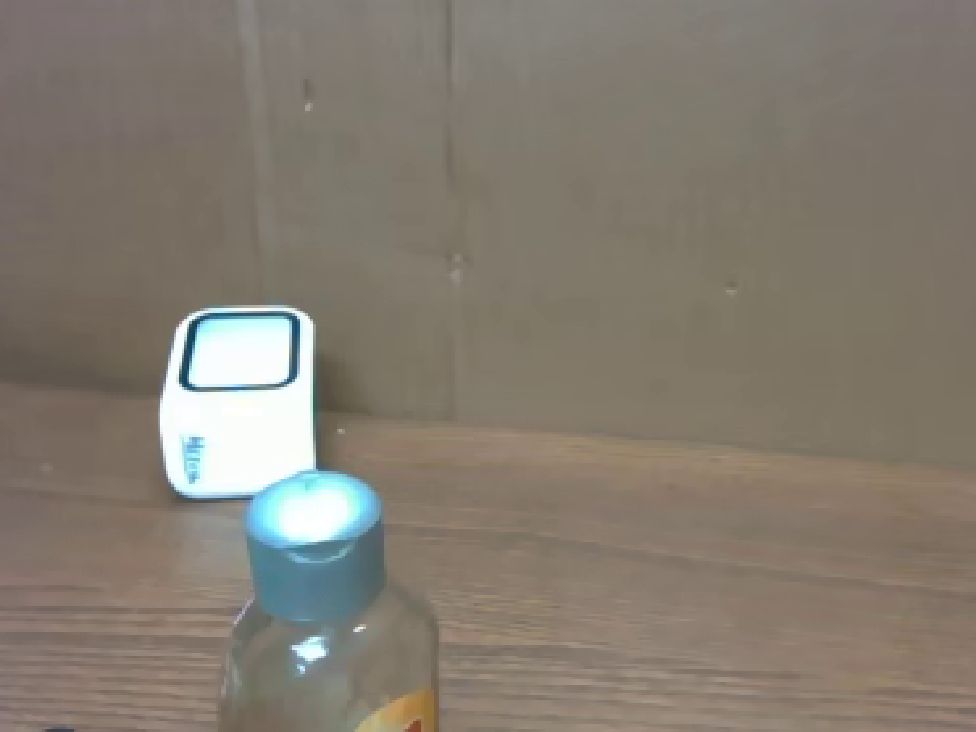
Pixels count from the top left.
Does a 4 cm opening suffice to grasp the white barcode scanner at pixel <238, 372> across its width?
No

